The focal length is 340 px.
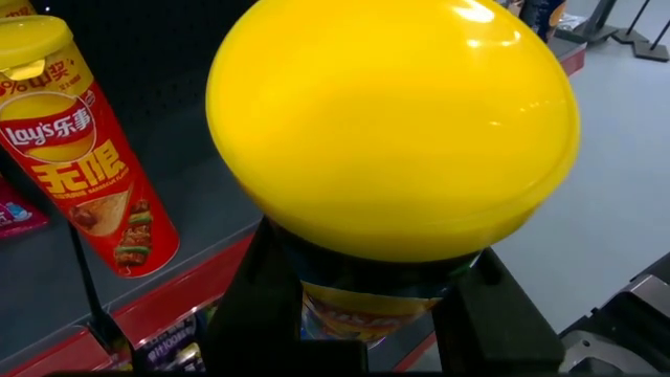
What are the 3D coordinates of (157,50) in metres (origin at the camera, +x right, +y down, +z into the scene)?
(-0.250, -0.206, 0.473)

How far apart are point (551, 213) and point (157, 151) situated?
1614 millimetres

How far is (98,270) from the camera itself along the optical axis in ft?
1.050

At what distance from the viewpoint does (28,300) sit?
0.302 metres

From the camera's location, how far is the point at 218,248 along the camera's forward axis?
32.7 centimetres

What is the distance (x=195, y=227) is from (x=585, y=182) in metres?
1.888

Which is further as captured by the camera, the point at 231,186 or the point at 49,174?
the point at 231,186

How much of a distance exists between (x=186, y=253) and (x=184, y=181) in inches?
4.44

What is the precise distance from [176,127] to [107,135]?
0.281 m

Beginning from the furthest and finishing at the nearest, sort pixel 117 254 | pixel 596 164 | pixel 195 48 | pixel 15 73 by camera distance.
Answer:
pixel 596 164 → pixel 195 48 → pixel 117 254 → pixel 15 73

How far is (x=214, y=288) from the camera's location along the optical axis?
32.6 centimetres

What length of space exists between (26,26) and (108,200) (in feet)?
0.374

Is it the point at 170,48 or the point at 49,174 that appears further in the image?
the point at 170,48

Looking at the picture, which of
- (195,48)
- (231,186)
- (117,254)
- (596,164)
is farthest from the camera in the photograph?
(596,164)

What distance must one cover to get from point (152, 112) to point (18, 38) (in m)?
0.343

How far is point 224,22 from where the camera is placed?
0.512m

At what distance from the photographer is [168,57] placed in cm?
48.6

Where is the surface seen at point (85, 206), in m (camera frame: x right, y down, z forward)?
(-0.178, 0.007, 0.240)

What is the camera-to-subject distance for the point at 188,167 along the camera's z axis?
42.3 centimetres

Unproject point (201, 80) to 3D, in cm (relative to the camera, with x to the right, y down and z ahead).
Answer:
(-21.0, -18.3, 53.0)

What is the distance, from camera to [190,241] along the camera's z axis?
33.6 centimetres

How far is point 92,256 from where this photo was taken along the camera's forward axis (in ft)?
1.098

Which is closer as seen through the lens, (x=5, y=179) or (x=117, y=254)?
(x=117, y=254)
